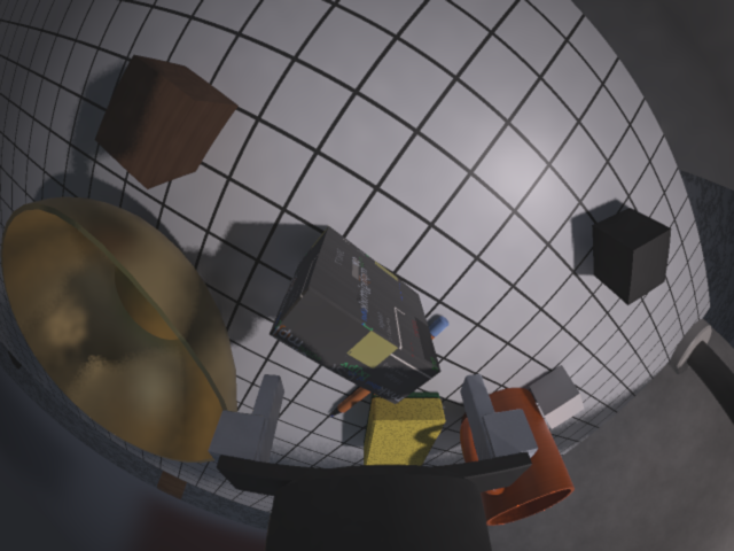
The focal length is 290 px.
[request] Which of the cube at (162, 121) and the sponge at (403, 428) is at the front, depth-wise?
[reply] The cube
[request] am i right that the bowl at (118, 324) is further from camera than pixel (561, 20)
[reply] Yes
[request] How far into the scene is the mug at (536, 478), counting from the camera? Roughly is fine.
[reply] 151 millimetres
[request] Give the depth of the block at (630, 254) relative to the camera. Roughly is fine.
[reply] 125 millimetres
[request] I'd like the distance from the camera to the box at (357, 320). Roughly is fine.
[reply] 108 millimetres
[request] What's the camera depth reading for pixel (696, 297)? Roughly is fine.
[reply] 196 millimetres
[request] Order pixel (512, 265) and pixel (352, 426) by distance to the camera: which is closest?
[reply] Pixel (512, 265)
